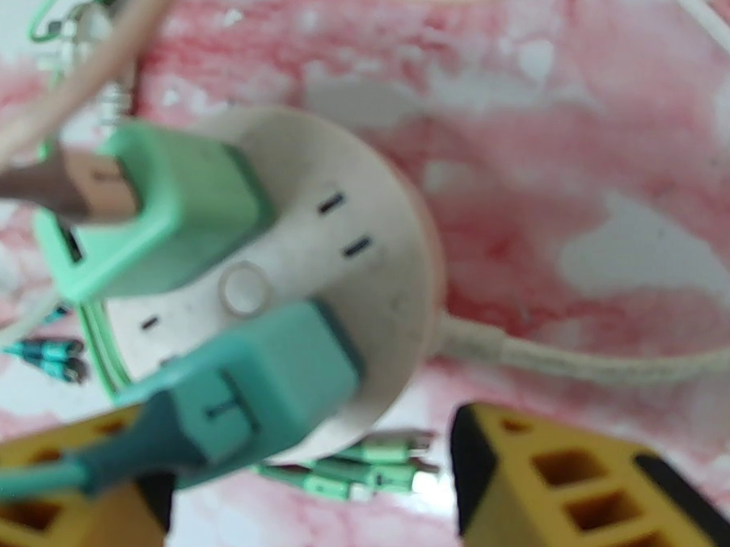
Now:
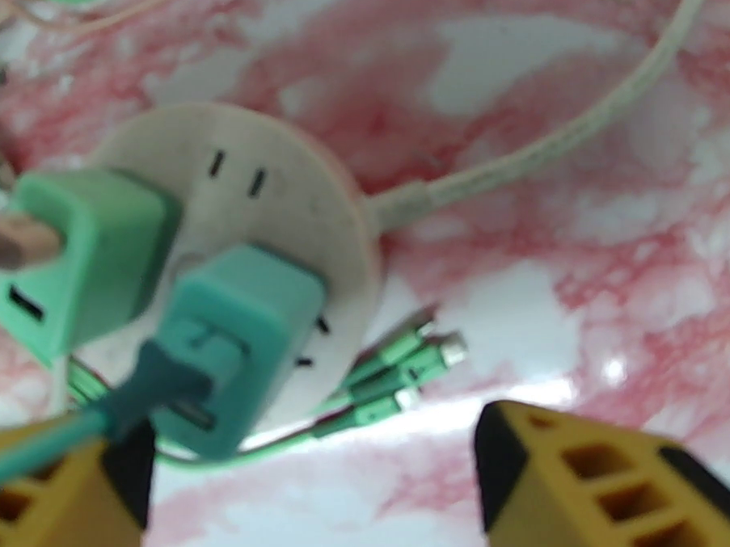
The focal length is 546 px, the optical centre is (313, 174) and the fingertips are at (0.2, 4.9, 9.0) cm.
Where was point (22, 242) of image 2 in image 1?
[94, 202]
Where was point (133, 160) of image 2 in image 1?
[254, 147]
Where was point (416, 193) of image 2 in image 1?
[492, 340]
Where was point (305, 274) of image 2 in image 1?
[349, 363]
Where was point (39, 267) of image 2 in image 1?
[100, 228]
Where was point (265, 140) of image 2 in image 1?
[389, 213]
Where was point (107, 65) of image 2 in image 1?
[281, 25]
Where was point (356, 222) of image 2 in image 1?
[424, 338]
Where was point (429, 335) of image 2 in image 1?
[416, 458]
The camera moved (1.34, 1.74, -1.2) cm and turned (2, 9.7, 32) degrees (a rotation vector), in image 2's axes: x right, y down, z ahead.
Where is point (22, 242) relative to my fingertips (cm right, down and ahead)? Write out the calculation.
Same point in image 1: (94, 202)
Lens distortion: small
Without the rotation = (94, 202) rotated by (-2, -9.7, -32) degrees = (41, 372)
Shift in y = 372 - 242 = 130 px
Pixels from centre = 372 - 174 = 198 px
Depth = (focal length * move down - pixels from centre * move ahead) / shift = (546 * 1.74 - 198 * (-1.2)) / 130 = (950.04 - (-237.6)) / 130 = 1187.64 / 130 = 9.1 cm
Right of the camera: about -5.6 cm
Down from the camera: about 1.3 cm
From the fingertips = (right, down, depth) - fingertips = (-5.6, 1.3, 9.1) - (0.2, 4.9, 9.0) = (-5.8, -3.6, 0.1) cm
Is that point where the fingertips would close? no
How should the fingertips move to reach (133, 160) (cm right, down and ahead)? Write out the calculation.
Same point in image 1: (254, 147)
Lens distortion: small
Without the rotation = (254, 147) rotated by (-2, -9.7, -32) degrees = (162, 227)
Shift in y = 227 - 160 = 67 px
Pixels from centre = 227 - 174 = 53 px
Depth = (focal length * move down - pixels from centre * move ahead) / shift = (546 * 1.74 - 53 * (-1.2)) / 67 = (950.04 - (-63.6)) / 67 = 1013.64 / 67 = 15.1 cm
Right of the camera: about -5.2 cm
Down from the camera: about -0.4 cm
From the fingertips = (right, down, depth) - fingertips = (-5.2, -0.4, 15.1) - (0.2, 4.9, 9.0) = (-5.4, -5.3, 6.1) cm
Is that point where the fingertips would close? no
